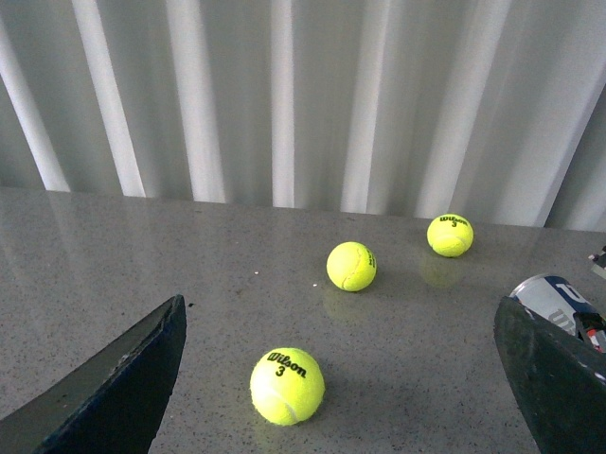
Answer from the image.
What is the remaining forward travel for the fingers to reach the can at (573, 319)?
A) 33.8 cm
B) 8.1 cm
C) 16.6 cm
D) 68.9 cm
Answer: C
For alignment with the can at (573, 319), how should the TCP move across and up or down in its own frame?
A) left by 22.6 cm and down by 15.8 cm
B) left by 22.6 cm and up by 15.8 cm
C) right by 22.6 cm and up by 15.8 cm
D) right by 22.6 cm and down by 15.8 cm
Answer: D
